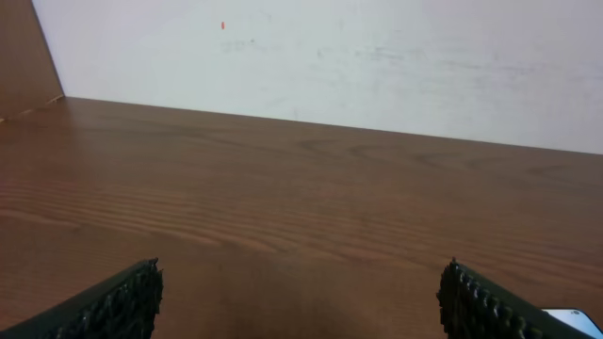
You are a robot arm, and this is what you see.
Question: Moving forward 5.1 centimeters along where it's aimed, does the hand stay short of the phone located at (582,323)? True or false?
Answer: true

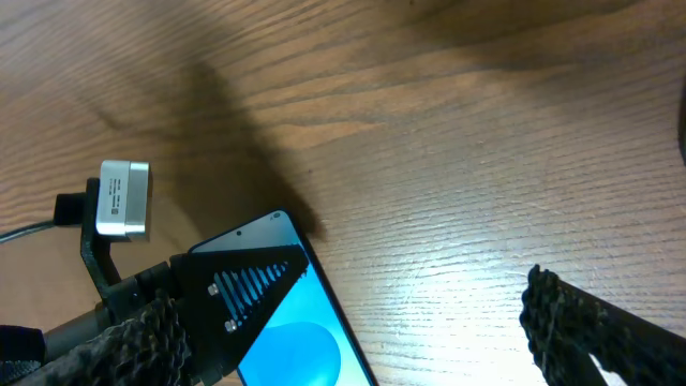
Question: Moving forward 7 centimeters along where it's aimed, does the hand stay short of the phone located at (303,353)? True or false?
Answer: true

